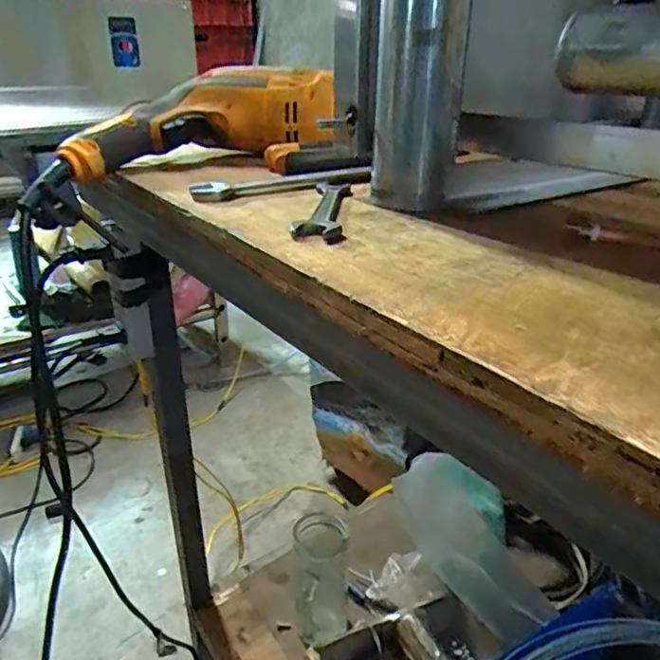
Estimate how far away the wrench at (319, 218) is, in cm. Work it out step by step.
Edge pixels: (292, 238), (349, 186)
Real size across the view ≈ 4.8 cm
Size in the image = sqrt((349 - 292)^2 + (238 - 186)^2) = 77 px
Focal length ≈ 570 px
Distance from the camera = focal length * real size / size in the image = 570 * 4.8 / 77 = 35.5 cm
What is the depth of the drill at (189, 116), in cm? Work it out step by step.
Edge pixels: (69, 137), (349, 123)
Real size across the view ≈ 24.1 cm
Size in the image = sqrt((349 - 69)^2 + (137 - 123)^2) = 280 px
Distance from the camera = focal length * real size / size in the image = 570 * 24.1 / 280 = 49.1 cm
